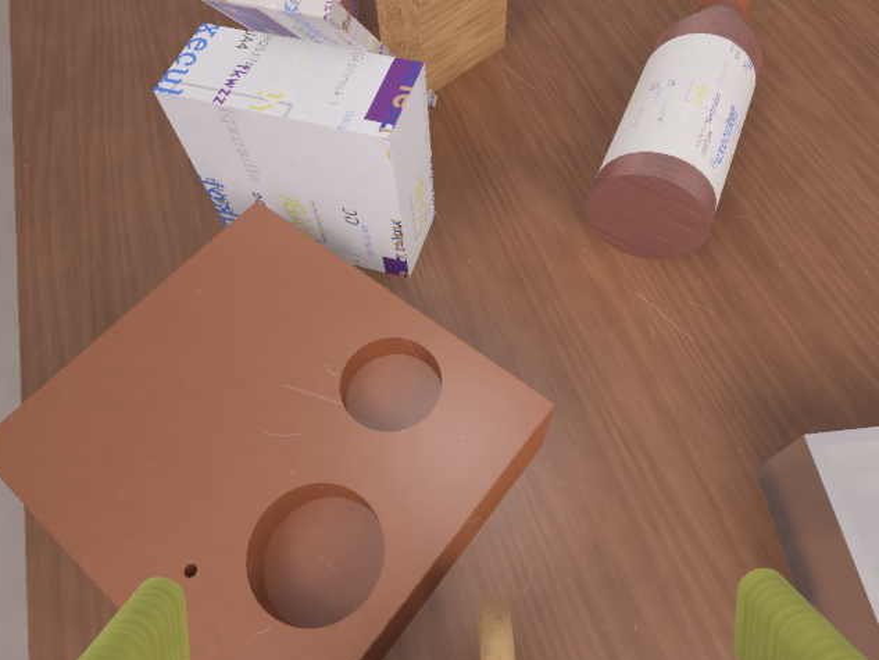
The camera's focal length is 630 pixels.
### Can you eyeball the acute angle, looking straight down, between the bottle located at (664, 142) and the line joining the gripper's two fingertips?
65°.

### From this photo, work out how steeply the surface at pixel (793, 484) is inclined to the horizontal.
90°.

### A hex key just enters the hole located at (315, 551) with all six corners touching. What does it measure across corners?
4.8 centimetres.

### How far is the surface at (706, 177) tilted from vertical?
50°.

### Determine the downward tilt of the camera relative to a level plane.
61°.

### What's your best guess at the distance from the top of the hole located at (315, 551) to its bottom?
2.1 centimetres.

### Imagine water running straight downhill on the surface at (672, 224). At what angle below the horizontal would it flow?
90°.

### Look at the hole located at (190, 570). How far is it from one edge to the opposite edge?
0.5 centimetres.

